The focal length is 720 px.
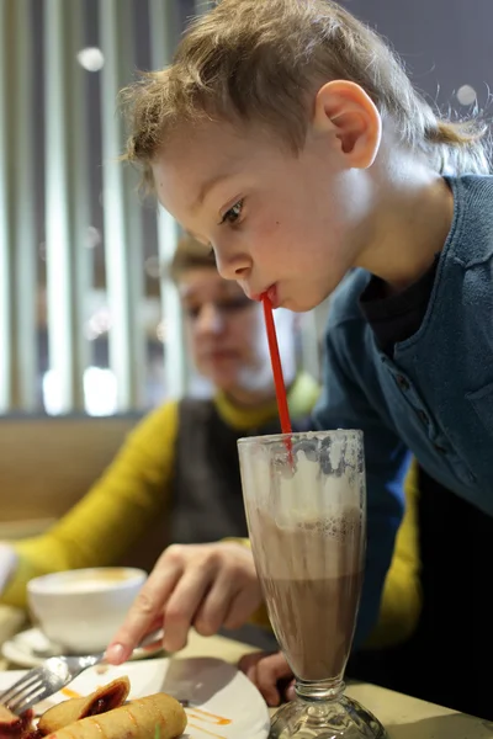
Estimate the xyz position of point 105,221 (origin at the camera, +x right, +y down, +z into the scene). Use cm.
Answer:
(-52, -55, 267)

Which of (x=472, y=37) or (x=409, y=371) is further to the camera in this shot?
(x=472, y=37)

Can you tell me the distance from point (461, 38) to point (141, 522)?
1.21m

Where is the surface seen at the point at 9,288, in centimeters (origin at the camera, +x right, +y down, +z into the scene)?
(-82, -28, 249)

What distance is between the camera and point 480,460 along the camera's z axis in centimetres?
68

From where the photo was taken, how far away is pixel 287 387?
168cm

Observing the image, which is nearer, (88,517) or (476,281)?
(476,281)

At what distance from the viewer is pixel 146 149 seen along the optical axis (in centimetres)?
67

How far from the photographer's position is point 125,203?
2668 millimetres

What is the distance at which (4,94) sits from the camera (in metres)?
2.54

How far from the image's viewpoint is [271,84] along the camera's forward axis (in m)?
0.63

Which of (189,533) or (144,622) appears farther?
(189,533)

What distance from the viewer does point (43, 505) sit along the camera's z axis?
70.0 inches

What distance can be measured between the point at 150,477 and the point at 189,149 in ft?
3.88

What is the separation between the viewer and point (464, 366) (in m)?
0.65

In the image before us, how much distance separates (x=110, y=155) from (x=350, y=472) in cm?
231

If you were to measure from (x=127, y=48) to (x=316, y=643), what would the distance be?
104 inches

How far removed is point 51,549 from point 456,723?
3.43ft

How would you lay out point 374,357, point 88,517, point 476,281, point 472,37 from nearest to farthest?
point 476,281
point 374,357
point 472,37
point 88,517

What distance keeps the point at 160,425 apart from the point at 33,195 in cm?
124

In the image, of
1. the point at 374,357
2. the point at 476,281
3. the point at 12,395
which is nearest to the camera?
the point at 476,281

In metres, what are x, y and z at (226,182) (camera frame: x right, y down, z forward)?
(-0.02, -0.16, 0.62)

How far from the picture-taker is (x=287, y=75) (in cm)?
64
